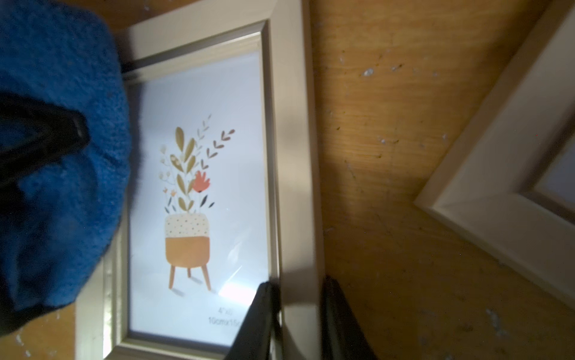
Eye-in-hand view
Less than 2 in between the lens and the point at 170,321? no
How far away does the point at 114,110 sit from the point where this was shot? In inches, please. The z-distance from the camera to the point at 114,110 is 4.2 in.
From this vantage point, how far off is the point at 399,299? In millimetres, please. In camera coordinates, the point at 399,299 has a depth of 87 mm.
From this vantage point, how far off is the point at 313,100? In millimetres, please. In camera coordinates, the point at 313,100 has a depth of 90 mm.
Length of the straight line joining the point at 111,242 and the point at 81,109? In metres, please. The point at 111,242 and the point at 81,109 sit about 0.070 m from each other.
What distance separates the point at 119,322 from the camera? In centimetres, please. The distance between the lens and the point at 119,322 is 11.8 cm.
